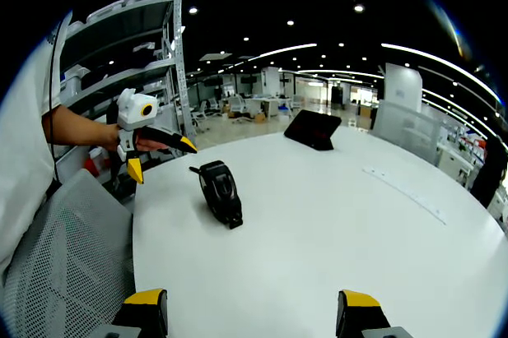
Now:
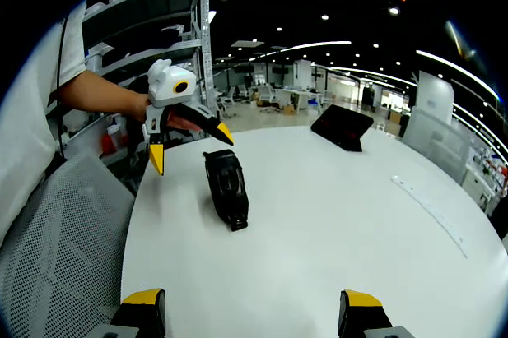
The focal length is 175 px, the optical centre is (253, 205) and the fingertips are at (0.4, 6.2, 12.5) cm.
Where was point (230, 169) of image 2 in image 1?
[223, 176]
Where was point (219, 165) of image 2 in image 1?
[213, 174]
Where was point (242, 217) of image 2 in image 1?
[238, 216]
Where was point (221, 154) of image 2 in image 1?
[213, 165]
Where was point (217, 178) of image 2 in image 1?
[213, 185]
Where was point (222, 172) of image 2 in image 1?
[217, 179]
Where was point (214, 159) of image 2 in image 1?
[207, 169]
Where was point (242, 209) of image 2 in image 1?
[237, 209]
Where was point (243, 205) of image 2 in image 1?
[236, 206]
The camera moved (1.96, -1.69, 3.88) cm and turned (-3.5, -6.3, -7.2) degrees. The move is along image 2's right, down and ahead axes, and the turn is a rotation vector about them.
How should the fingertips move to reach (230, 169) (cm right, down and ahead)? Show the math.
In image 1: (223, 176)
Lens distortion: small
Corrected for the turn = (223, 176) rotated by (3.5, 6.3, 7.2) degrees = (247, 163)
Shift in x = 247 - 230 = 17 px
Pixels from centre = 247 - 253 = -6 px
Depth = (focal length * move right - pixels from centre * move ahead) / shift = (175 * 1.96 - (-6) * 3.88) / 17 = (343 - (-23.28)) / 17 = 366.28 / 17 = 21.5 cm
Right of the camera: about -2.9 cm
Down from the camera: about -4.6 cm
Offset = (right, down, depth) - fingertips = (-2.9, -4.6, 21.5) - (0.4, 6.2, 12.5) = (-3.3, -10.8, 9.0) cm
Between the fingers? no
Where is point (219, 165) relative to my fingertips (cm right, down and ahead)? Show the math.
In image 1: (213, 174)
Lens distortion: small
Corrected for the turn = (213, 174) rotated by (3.5, 6.3, 7.2) degrees = (237, 160)
Shift in x = 237 - 219 = 18 px
Pixels from centre = 237 - 253 = -16 px
Depth = (focal length * move right - pixels from centre * move ahead) / shift = (175 * 1.96 - (-16) * 3.88) / 18 = (343 - (-62.08)) / 18 = 405.08 / 18 = 22.5 cm
Right of the camera: about -4.5 cm
Down from the camera: about -5.3 cm
Offset = (right, down, depth) - fingertips = (-4.5, -5.3, 22.5) - (0.4, 6.2, 12.5) = (-4.9, -11.5, 10.0) cm
Between the fingers? no
